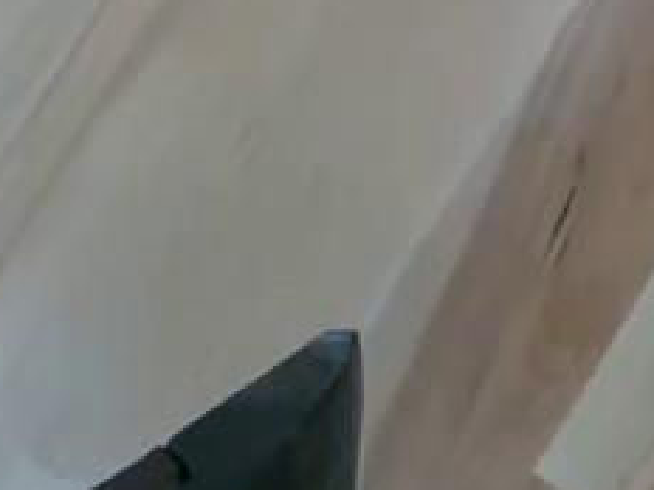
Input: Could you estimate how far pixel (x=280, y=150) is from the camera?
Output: 185 mm
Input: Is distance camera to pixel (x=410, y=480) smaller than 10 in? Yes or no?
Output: Yes
